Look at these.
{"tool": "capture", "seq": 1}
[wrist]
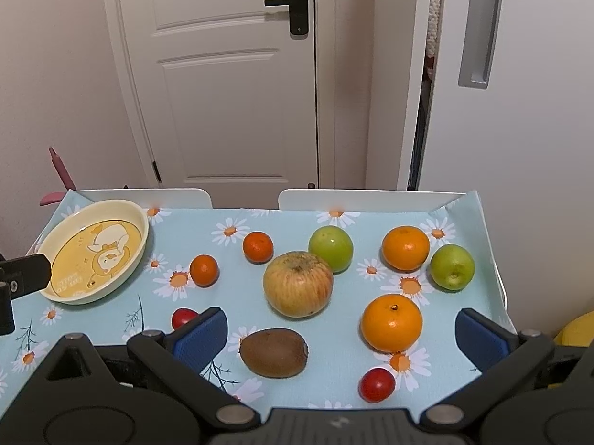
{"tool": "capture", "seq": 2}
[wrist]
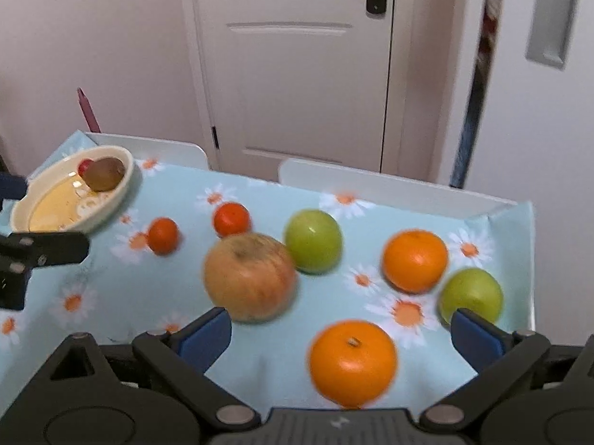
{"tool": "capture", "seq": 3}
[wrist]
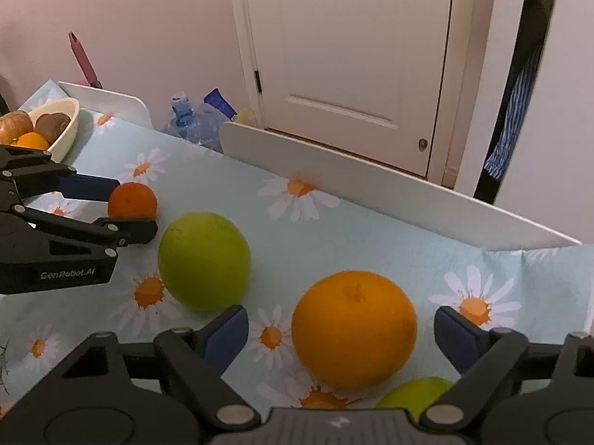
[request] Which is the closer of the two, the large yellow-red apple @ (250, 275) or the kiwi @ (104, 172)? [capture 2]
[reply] Looks like the large yellow-red apple.
